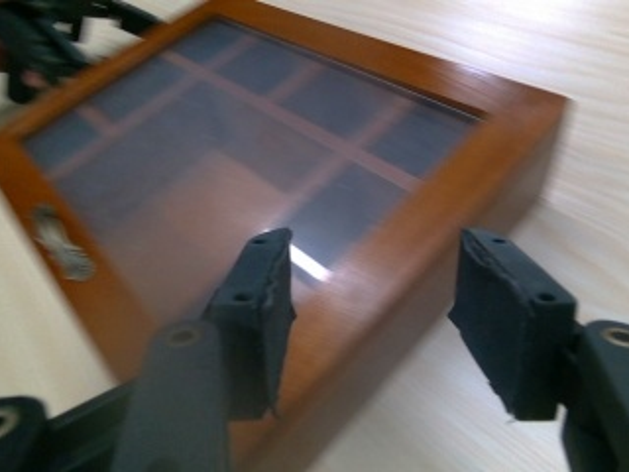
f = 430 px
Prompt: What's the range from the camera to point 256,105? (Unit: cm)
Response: Looks like 23.8 centimeters.

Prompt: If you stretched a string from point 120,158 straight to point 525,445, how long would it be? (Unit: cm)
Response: Close to 23.4 centimeters.

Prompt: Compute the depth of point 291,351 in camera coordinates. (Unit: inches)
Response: Close to 5.6 inches.

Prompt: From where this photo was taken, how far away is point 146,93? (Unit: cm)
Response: That's 26.9 centimeters.

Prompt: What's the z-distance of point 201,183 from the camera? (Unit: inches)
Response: About 8.3 inches from the camera.

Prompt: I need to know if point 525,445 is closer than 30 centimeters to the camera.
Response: Yep.

